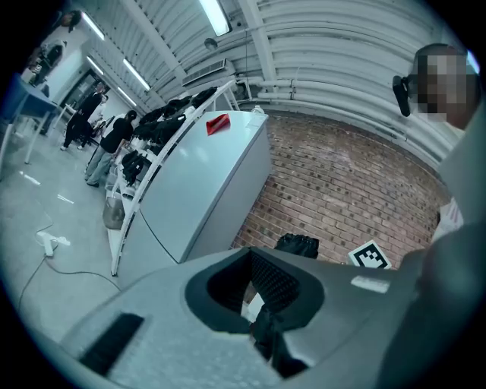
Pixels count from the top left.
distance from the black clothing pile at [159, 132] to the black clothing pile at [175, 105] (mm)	739
